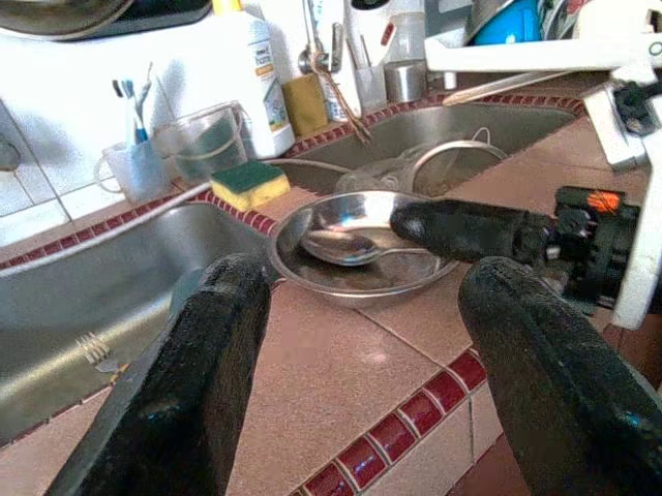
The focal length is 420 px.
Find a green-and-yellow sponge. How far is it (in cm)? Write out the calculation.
Position in the image: (251, 183)
Opposite edges: (217, 196), (284, 173)
Span in pixels = sqrt((284 - 217)**2 + (196 - 173)**2) = 71 px
Real span ~ 9.0 cm
Depth = focal length * real span / span in pixels = 420 * 9.0 / 71 = 53.2 cm
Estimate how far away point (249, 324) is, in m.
0.08
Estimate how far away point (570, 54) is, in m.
0.58
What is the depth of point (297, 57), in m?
0.72
